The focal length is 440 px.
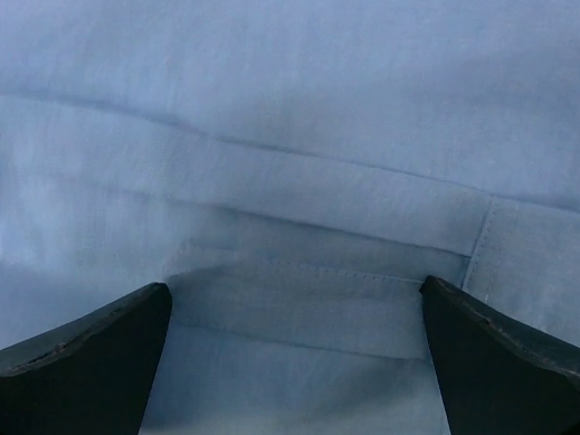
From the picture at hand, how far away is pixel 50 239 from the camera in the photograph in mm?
154

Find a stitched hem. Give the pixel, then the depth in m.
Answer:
(308, 287), 0.143 m

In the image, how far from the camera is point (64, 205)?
151mm

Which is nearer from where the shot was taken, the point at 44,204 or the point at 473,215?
the point at 473,215

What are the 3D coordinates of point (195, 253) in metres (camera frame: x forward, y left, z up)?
(0.147, 0.031, -0.012)

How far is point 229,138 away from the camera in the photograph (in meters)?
0.14

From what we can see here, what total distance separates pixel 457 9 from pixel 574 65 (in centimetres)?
3.7

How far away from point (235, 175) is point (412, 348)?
8.0 centimetres

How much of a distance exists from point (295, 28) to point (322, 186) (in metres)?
0.05

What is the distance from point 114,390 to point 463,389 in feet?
0.28

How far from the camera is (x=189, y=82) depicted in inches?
5.41

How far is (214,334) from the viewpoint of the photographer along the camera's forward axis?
0.15m

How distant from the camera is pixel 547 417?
69 mm

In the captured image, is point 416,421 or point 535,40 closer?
point 535,40

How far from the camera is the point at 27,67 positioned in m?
0.14

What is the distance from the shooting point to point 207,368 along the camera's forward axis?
154mm

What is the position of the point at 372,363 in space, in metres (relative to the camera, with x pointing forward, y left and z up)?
(0.145, -0.028, -0.049)
